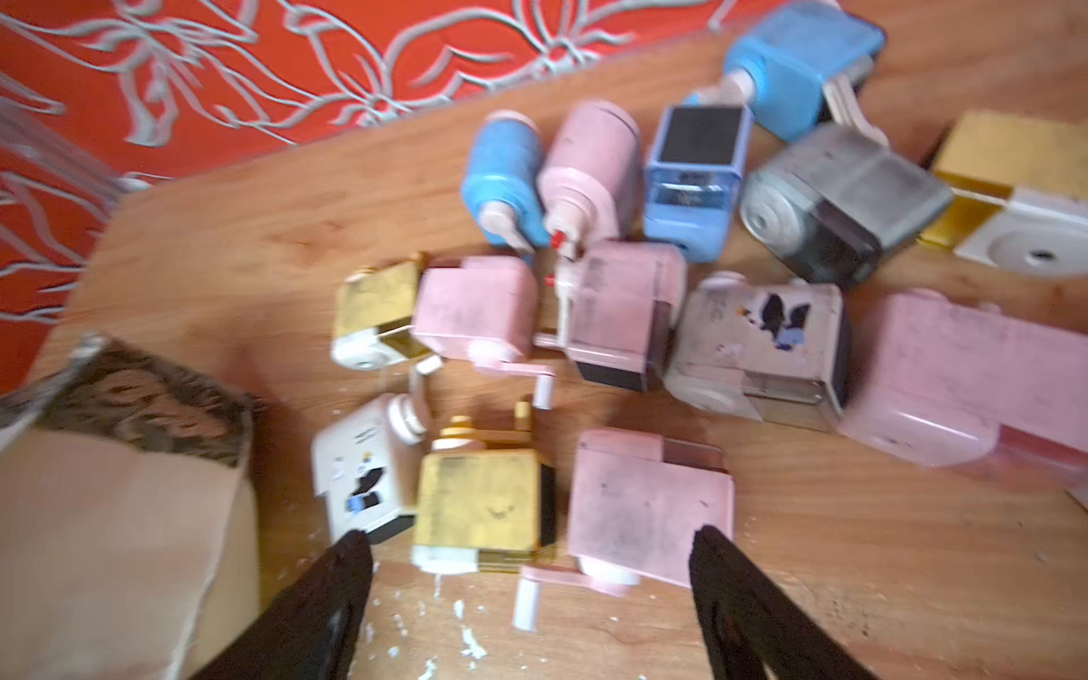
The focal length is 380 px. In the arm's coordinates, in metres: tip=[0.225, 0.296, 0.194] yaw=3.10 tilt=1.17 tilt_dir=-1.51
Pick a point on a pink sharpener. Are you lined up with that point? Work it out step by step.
Pink sharpener: at (969, 386)
Spot straight below the gripper: (605, 623)
Error right in the image ≈ 0.187 m
Error up in the image ≈ 0.076 m
Image right, in the arm's axes = (cos(yaw), sin(yaw)) = (cos(3.10), sin(3.10)) = (-0.999, 0.042)
Image up, in the arm's axes = (-sin(yaw), cos(yaw)) = (-0.042, -0.999)
Move = error right × image right + error up × image up = 0.187 × (-0.999, 0.042) + 0.076 × (-0.042, -0.999) = (-0.190, -0.068) m
Goal = tip + move = (0.225, 0.296) + (-0.190, -0.068) = (0.035, 0.228) m
Distance to move = √((-0.190)² + (-0.068)²) = 0.202 m
Lined up (within 0.02 m)? 0.202 ≥ 0.02, so no
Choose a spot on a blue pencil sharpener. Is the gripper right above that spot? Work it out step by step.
Blue pencil sharpener: at (700, 143)
Spot straight below the gripper: (605, 623)
Error right in the image ≈ 0.100 m
Error up in the image ≈ 0.221 m
Image right, in the arm's axes = (cos(yaw), sin(yaw)) = (cos(3.10), sin(3.10)) = (-0.999, 0.042)
Image up, in the arm's axes = (-sin(yaw), cos(yaw)) = (-0.042, -0.999)
Move = error right × image right + error up × image up = 0.100 × (-0.999, 0.042) + 0.221 × (-0.042, -0.999) = (-0.109, -0.217) m
Goal = tip + move = (0.225, 0.296) + (-0.109, -0.217) = (0.116, 0.079) m
Distance to move = √((-0.109)² + (-0.217)²) = 0.243 m
Lined up (within 0.02 m)? 0.243 ≥ 0.02, so no
